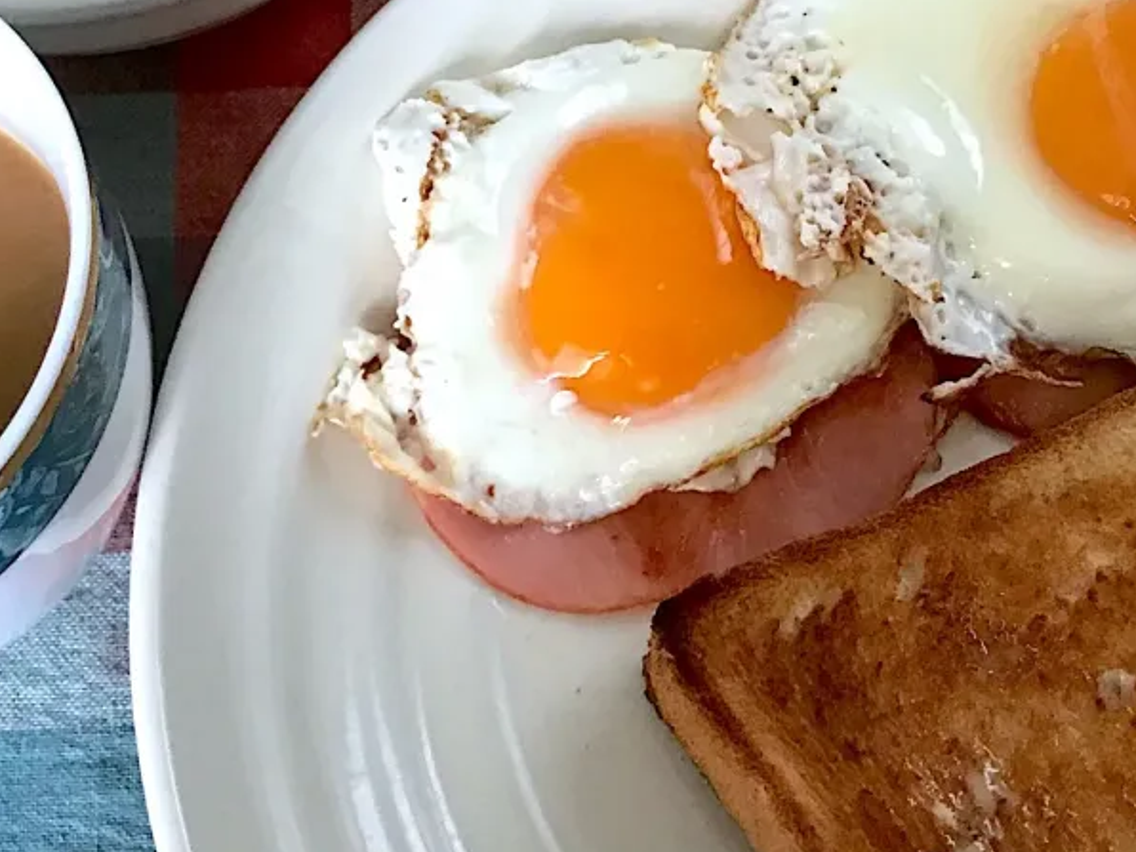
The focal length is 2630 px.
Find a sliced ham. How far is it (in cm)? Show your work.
Location: (719, 527)
Edge pixels: (494, 588), (944, 420)
Apparent span = sqrt((944 - 494)^2 + (588 - 420)^2) = 480 px
True span ≈ 6.7 cm
Depth = focal length * true span / apparent span = 2630 * 6.7 / 480 = 36.7 cm
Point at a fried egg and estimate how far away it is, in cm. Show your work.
Location: (586, 300)
Edge pixels: (385, 197), (814, 403)
Apparent span = sqrt((814 - 385)^2 + (403 - 197)^2) = 476 px
True span ≈ 6.7 cm
Depth = focal length * true span / apparent span = 2630 * 6.7 / 476 = 37.0 cm
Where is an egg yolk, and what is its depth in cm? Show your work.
Location: (639, 273)
Edge pixels: (624, 124), (654, 406)
Apparent span = sqrt((654 - 624)^2 + (406 - 124)^2) = 284 px
True span ≈ 4.0 cm
Depth = focal length * true span / apparent span = 2630 * 4.0 / 284 = 37.0 cm
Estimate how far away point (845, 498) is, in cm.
36.9
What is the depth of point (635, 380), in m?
0.371
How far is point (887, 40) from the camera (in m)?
0.385
